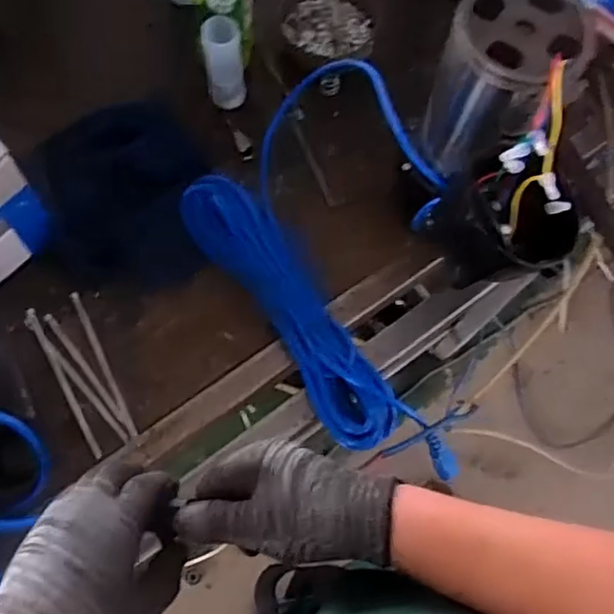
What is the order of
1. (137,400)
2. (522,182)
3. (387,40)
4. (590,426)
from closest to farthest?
(522,182), (137,400), (387,40), (590,426)

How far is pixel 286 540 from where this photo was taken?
395 millimetres

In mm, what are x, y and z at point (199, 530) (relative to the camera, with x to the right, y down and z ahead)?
(-72, 149, 414)

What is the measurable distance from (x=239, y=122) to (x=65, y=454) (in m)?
0.497

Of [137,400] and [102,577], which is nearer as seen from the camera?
[102,577]

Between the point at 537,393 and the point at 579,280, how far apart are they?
1.023 feet

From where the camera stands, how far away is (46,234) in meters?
0.728

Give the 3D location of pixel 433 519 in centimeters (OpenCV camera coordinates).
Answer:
(7.8, 13.1, 39.1)

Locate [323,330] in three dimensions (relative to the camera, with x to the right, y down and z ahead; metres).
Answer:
(0.018, 0.027, 0.706)

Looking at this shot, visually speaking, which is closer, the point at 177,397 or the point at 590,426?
the point at 177,397

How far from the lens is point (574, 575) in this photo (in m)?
0.357

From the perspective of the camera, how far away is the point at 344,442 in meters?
0.675

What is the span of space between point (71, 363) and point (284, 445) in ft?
1.213

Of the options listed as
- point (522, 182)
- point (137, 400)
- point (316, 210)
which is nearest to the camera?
point (522, 182)

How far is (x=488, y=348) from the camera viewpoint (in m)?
1.599

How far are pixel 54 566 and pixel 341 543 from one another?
0.185m

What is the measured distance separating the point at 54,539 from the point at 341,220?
53.3 centimetres

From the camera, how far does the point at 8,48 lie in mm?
875

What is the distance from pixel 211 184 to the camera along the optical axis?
0.734 meters

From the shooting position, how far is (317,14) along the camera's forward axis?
904 millimetres

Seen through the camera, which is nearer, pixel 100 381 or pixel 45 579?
pixel 45 579

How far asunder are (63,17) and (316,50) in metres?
0.369

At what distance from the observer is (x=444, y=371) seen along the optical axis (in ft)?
5.235
